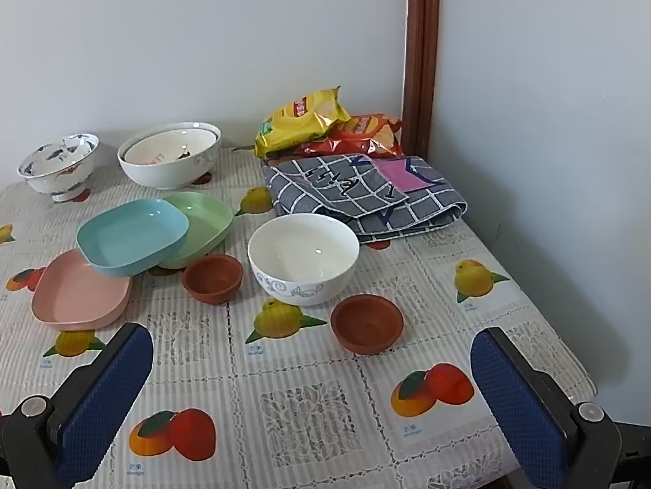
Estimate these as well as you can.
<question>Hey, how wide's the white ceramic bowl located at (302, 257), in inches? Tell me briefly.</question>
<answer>About 4.7 inches across.</answer>
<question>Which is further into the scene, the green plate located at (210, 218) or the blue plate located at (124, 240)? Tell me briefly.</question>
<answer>The green plate is deeper.</answer>
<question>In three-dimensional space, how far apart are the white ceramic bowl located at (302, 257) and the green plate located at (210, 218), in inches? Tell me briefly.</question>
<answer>Close to 6.9 inches.</answer>
